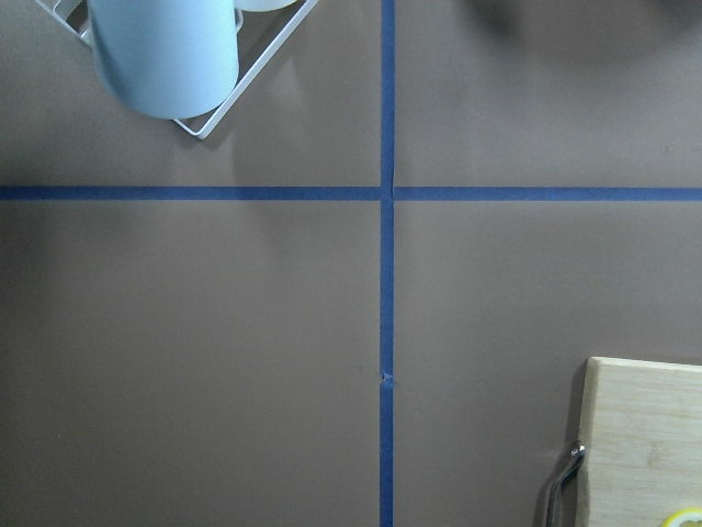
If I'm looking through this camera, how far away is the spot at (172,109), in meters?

0.268

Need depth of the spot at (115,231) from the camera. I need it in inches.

14.4

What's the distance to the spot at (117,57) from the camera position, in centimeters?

24.6

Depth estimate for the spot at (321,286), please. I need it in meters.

0.369

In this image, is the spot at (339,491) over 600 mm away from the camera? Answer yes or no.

No.

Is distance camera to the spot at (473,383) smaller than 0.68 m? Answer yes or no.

Yes.

